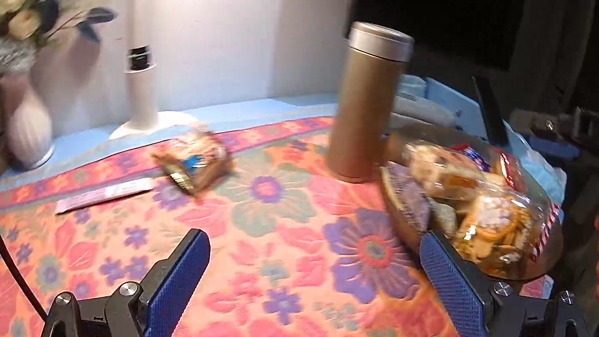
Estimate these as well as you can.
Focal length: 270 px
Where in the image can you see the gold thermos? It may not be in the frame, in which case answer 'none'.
(x=366, y=106)
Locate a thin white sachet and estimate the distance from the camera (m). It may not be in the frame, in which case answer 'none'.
(x=102, y=195), 0.25 m
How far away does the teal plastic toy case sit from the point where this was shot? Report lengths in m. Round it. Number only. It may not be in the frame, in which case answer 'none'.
none
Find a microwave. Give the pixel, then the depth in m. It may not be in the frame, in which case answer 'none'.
none
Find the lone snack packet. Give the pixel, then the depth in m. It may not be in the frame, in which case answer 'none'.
(x=195, y=161), 0.29 m
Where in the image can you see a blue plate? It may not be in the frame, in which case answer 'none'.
none
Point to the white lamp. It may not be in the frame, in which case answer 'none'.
(x=145, y=33)
